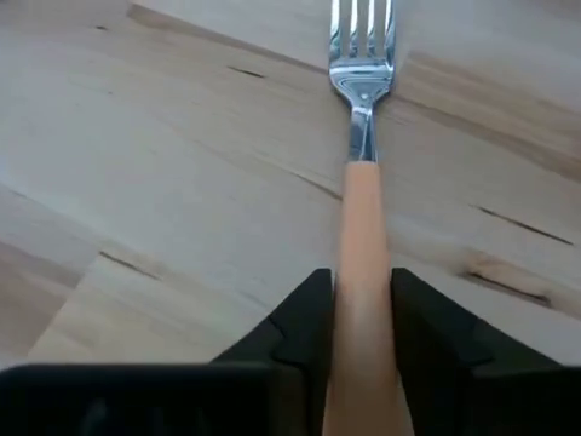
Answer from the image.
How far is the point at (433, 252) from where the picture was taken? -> 10.2 cm
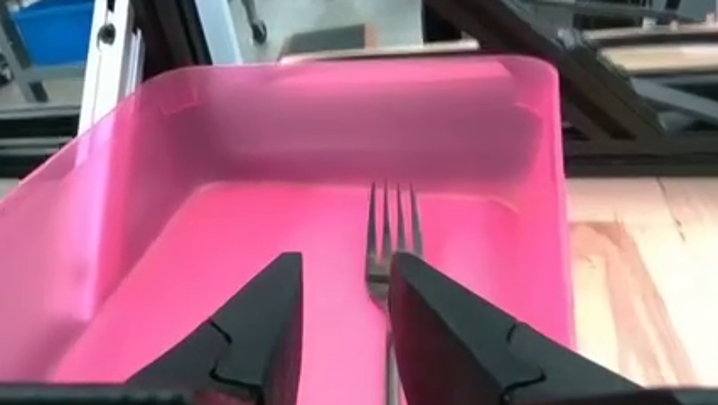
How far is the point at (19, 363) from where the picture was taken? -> 19.4 cm
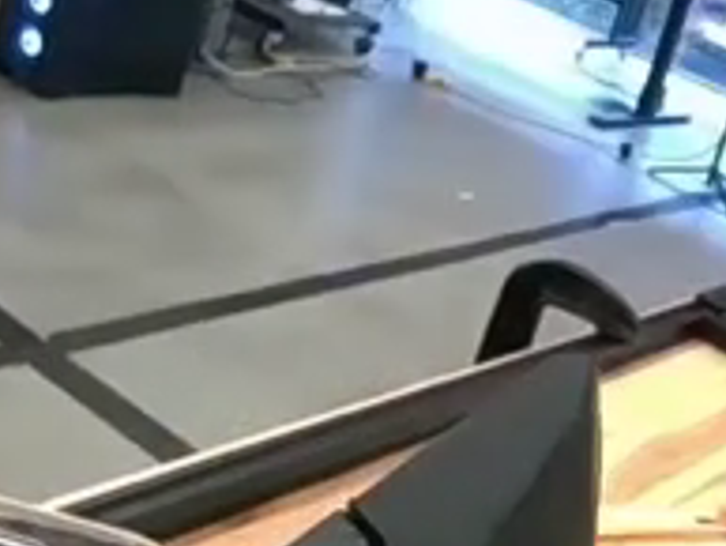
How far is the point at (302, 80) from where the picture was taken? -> 423.7 cm
